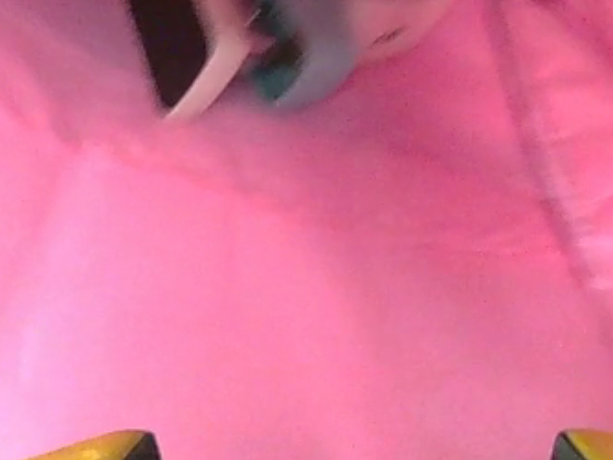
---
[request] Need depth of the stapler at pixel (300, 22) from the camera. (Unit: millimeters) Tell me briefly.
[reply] It's roughly 240 millimeters from the lens.
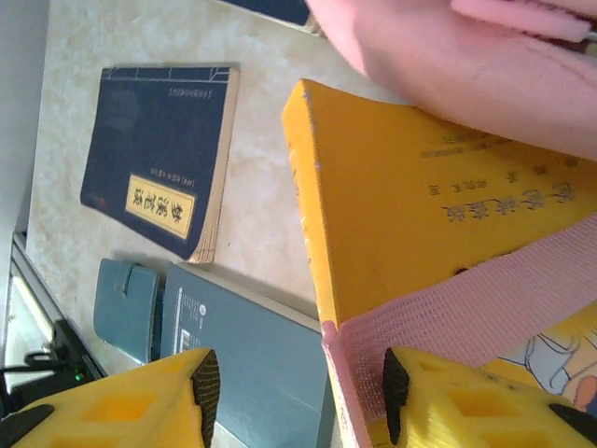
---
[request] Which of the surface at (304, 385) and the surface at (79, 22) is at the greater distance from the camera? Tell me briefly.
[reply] My answer is the surface at (79, 22).
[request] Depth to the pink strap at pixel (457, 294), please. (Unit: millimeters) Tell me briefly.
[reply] 102 millimeters from the camera.
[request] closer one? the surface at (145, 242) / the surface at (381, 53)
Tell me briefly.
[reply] Going with the surface at (381, 53).
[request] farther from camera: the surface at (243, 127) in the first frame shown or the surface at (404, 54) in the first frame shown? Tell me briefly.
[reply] The more distant is the surface at (404, 54) in the first frame shown.
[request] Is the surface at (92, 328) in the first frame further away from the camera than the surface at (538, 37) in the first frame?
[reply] No.
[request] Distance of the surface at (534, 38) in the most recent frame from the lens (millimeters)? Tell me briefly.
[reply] Somewhere near 85 millimeters.
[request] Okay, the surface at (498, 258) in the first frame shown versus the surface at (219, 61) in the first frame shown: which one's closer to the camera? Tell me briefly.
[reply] The surface at (219, 61) in the first frame shown is in front.
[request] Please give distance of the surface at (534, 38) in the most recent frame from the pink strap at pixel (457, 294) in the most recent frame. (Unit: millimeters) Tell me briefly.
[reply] That's roughly 66 millimeters.
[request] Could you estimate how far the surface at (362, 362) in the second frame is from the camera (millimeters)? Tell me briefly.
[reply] 86 millimeters, roughly.
